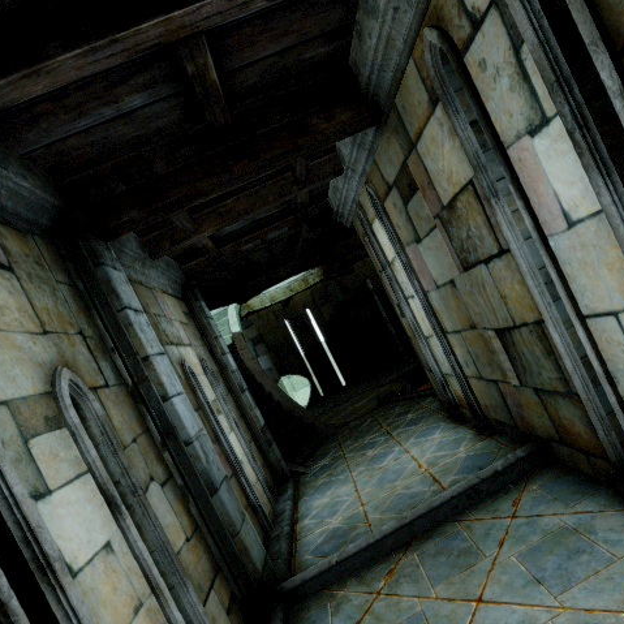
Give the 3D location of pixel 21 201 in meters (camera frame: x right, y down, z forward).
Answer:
(-2.12, -0.80, 3.37)

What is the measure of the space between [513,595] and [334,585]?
1.77 meters

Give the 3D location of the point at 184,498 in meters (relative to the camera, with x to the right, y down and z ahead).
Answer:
(-1.07, 1.59, 3.53)

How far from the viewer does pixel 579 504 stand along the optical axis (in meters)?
3.08

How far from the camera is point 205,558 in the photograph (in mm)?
3327

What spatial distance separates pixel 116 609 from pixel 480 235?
3.56m

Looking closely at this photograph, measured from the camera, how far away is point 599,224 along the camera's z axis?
2.22 metres

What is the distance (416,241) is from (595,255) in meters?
2.74

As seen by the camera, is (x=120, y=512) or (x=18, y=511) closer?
(x=18, y=511)

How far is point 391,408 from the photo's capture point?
938cm

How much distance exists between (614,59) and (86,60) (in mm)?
2689

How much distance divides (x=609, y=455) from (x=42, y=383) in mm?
3924

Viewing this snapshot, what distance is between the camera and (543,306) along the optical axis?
2965 millimetres

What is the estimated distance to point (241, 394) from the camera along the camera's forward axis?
24.3ft

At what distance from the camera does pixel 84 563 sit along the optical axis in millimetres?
2118

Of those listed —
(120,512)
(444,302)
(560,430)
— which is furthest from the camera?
(444,302)

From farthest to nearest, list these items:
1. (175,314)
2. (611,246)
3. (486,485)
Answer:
(175,314) > (486,485) > (611,246)

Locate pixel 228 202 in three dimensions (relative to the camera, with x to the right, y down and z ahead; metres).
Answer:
(-1.08, -1.44, 5.84)

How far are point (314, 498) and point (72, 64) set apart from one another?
18.8 feet

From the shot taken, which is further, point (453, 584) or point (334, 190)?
point (334, 190)

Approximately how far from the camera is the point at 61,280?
11.5ft

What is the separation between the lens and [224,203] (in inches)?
230

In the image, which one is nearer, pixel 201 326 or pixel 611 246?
pixel 611 246
